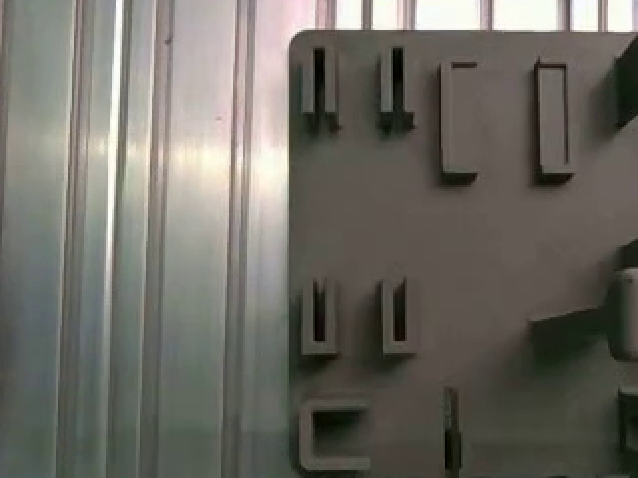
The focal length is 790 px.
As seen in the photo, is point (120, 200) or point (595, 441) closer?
point (595, 441)

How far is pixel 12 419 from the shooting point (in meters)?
0.386

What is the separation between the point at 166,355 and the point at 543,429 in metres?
0.184

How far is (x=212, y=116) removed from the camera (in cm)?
40.2

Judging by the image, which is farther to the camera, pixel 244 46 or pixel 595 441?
pixel 244 46

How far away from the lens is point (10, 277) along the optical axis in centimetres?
39.7

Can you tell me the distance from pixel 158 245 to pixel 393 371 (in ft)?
0.422

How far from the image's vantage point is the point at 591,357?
0.363 metres

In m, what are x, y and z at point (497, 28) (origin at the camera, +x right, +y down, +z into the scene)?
(0.089, -0.104, 0.397)

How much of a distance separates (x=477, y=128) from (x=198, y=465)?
8.23 inches

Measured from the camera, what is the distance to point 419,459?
1.191 ft

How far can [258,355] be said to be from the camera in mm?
381

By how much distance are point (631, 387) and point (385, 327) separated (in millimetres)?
123

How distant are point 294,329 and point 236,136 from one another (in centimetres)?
9.9

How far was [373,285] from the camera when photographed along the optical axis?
37.6 cm

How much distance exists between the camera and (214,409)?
0.379 meters

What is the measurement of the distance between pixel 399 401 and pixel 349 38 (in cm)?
17.7

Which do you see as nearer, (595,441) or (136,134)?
(595,441)

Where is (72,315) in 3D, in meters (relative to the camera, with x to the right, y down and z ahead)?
(-0.117, 0.038, 0.392)

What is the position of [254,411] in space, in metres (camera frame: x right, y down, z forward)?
(-0.031, 0.083, 0.377)

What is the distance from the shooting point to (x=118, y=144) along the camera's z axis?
0.403m
